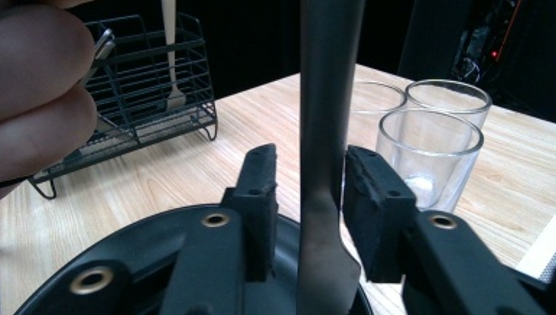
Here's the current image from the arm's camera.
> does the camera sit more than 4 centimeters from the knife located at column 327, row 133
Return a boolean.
True
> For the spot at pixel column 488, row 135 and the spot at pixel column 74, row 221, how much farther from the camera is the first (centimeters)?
9.1 centimeters.
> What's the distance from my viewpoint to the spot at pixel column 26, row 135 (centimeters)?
8.2 centimeters.
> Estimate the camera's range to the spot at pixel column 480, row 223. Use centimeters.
27.3 centimeters.
